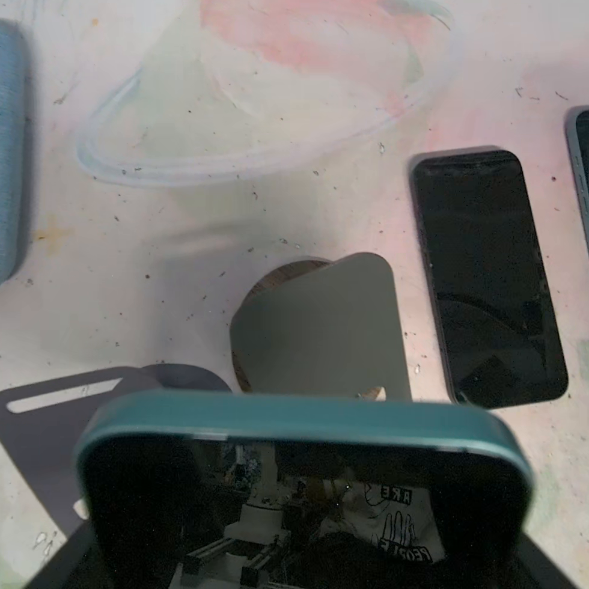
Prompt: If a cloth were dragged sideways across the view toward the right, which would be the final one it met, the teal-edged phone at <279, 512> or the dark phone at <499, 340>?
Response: the dark phone

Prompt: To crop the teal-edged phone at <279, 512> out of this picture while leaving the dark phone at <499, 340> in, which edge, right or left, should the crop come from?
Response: left

